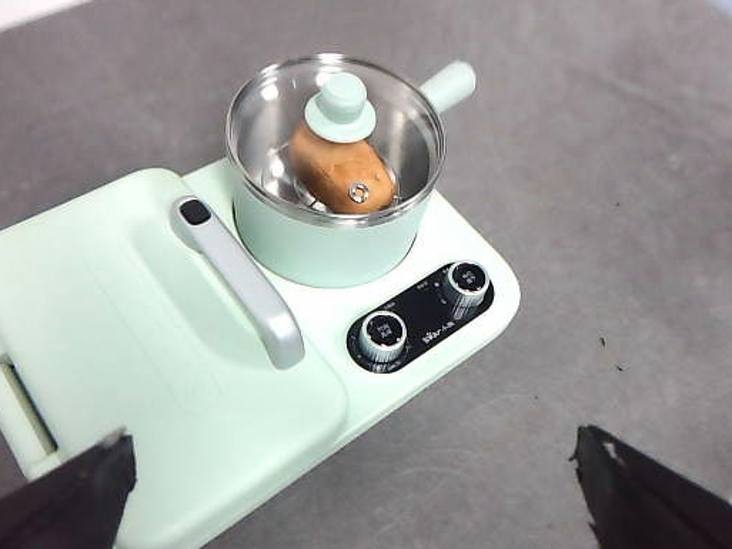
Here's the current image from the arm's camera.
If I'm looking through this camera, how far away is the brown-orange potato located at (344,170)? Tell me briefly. About 17.9 inches.
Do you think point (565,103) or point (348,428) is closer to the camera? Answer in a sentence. Point (348,428) is the nearer one.
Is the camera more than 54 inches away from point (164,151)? Nope.
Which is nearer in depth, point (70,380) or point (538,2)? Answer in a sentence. Point (70,380) is closest.
